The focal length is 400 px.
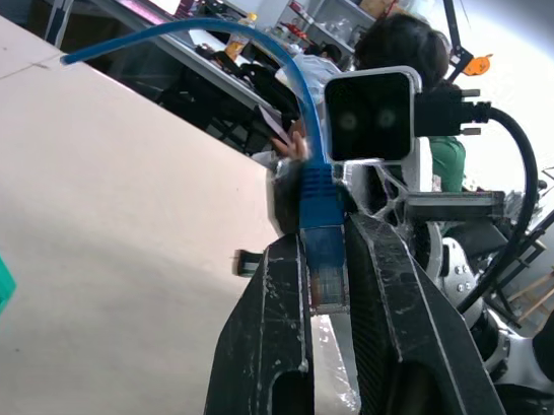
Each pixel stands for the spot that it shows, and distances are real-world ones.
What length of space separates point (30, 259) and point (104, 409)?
0.367 feet

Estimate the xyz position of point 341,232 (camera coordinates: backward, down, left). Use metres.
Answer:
(-0.093, 0.006, -0.015)

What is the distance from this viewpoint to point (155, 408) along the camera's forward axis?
0.221 metres

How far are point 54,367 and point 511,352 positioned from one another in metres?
0.309

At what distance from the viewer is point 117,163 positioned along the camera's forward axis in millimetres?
413

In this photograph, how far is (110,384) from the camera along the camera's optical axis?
218 millimetres

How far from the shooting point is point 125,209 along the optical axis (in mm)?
358

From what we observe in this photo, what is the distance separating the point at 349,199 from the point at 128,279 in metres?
0.231

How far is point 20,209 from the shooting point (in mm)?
287

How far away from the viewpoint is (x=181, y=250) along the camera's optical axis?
0.357 meters

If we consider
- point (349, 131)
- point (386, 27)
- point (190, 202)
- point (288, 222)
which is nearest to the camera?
point (288, 222)

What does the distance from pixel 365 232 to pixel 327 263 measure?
0.011 metres

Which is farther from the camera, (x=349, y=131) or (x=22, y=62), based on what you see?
(x=22, y=62)

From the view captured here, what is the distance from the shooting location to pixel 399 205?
172 mm

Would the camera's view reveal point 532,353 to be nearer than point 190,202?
Yes

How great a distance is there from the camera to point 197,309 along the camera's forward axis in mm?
307

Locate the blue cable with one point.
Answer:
(320, 192)

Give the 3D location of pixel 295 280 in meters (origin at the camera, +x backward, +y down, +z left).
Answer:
(-0.074, 0.014, -0.004)
